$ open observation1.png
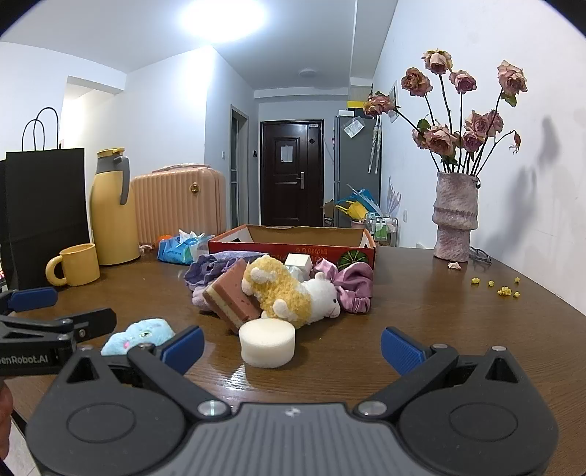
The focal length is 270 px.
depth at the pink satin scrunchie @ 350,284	394 millimetres
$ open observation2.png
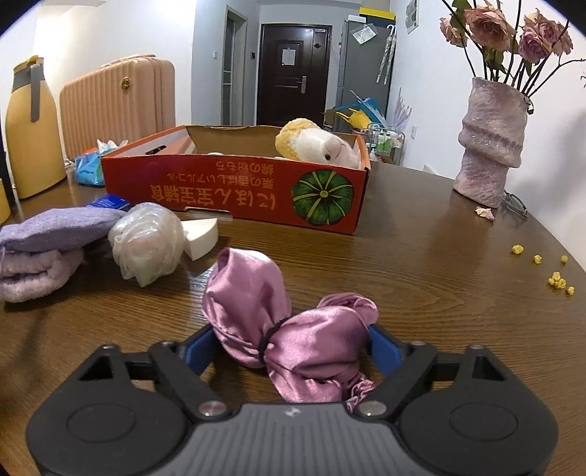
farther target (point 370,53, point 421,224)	point 370,53
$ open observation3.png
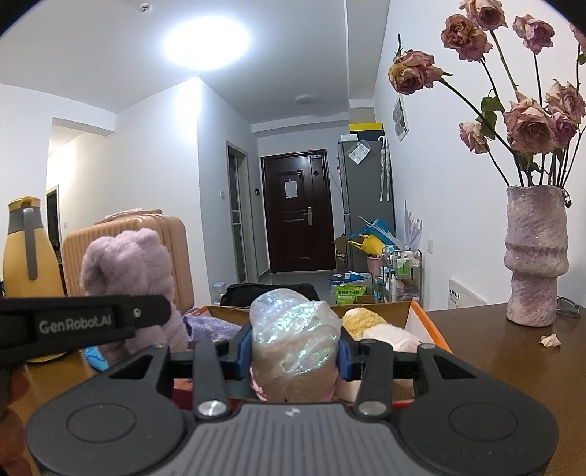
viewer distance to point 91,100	2165 millimetres
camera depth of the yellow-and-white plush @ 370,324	258 millimetres
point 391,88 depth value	1962 millimetres
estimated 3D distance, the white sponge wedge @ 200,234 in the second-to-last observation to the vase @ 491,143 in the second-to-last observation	478 millimetres
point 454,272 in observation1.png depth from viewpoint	564 millimetres
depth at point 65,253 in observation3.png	467 millimetres
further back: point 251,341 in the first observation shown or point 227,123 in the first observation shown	point 227,123 in the first observation shown
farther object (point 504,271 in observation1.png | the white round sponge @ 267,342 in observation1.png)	point 504,271 in observation1.png
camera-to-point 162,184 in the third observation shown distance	2660 millimetres
